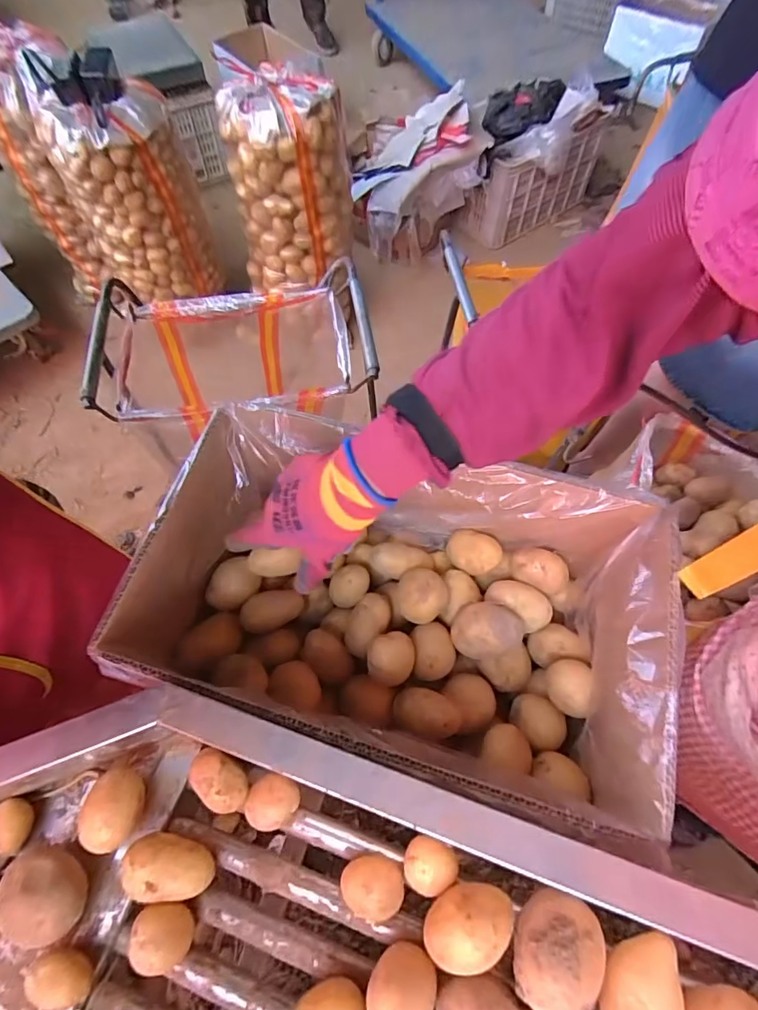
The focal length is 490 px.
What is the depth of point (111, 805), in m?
0.312
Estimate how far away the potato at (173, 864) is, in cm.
31.4
